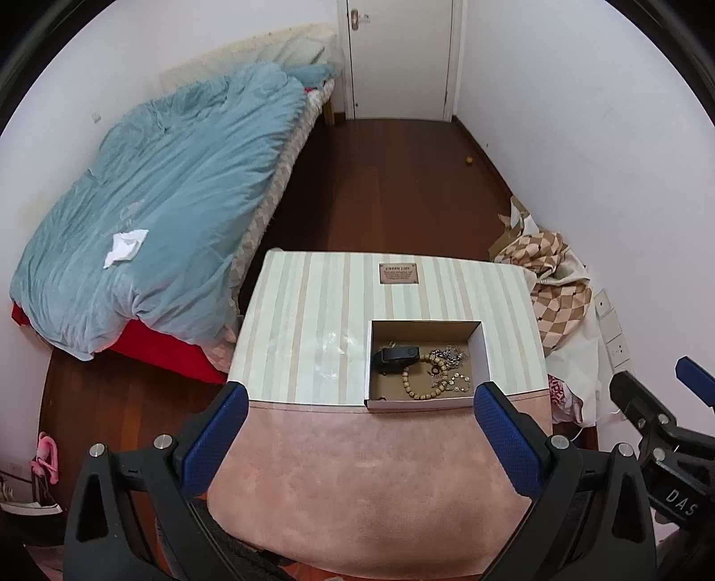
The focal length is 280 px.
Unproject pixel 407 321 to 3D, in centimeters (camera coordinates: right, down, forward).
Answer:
(7.1, 2.6, 40.2)

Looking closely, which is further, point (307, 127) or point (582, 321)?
point (307, 127)

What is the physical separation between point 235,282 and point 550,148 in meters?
1.300

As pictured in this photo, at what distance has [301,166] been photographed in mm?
1578

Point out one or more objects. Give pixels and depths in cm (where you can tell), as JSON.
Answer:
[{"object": "small brown label", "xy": [399, 273], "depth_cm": 53.5}, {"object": "blue duvet", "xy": [157, 201], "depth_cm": 53.5}, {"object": "pink cloth", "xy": [367, 483], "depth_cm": 34.0}, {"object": "door", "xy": [402, 58]}, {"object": "wooden bead bracelet", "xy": [422, 380]}, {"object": "black watch", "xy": [398, 356], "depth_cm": 39.2}]

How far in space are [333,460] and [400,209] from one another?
3.959 feet

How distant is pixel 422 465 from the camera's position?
13.79 inches

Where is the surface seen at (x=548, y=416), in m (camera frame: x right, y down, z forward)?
(0.330, 0.199, 0.367)

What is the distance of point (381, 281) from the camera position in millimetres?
527

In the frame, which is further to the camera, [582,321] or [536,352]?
[582,321]

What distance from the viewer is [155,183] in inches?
24.35

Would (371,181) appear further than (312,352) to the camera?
Yes

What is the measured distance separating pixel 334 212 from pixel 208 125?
30.41 inches

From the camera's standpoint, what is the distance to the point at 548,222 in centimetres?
97.2

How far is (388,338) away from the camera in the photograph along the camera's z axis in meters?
0.448

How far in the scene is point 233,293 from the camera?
0.573 meters

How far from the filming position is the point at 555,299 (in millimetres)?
752

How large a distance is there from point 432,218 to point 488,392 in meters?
1.293
